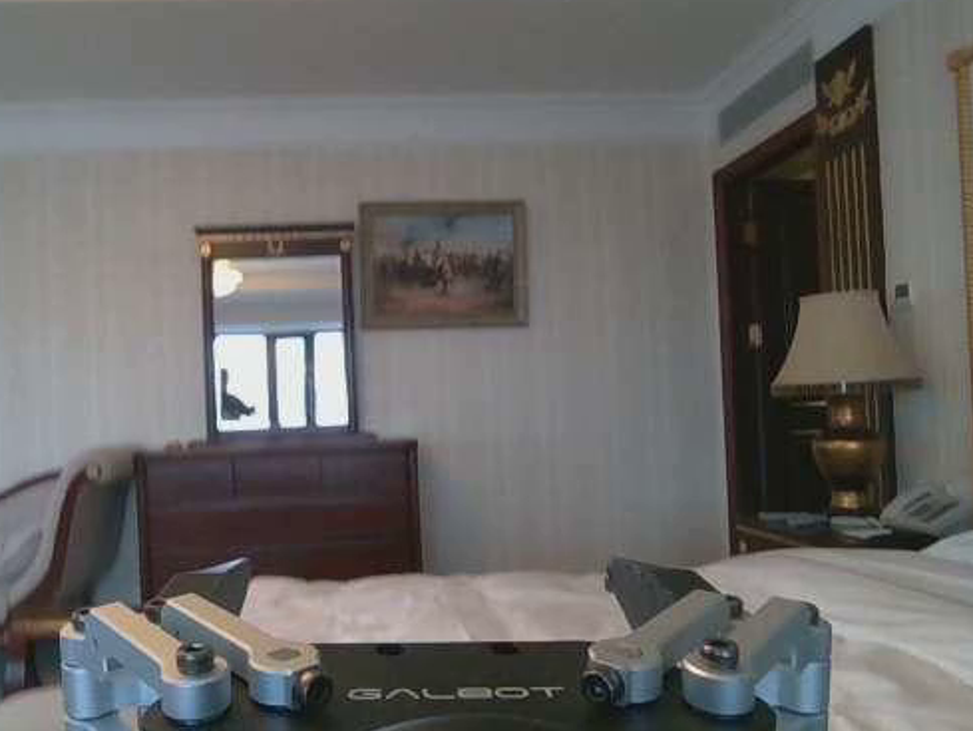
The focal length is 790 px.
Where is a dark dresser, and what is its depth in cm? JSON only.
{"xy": [327, 504], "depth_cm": 320.3}
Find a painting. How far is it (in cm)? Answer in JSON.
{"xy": [440, 263], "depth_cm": 372.7}
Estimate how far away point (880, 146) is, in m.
2.645
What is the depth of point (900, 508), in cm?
225.1
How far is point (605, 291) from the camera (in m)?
3.797
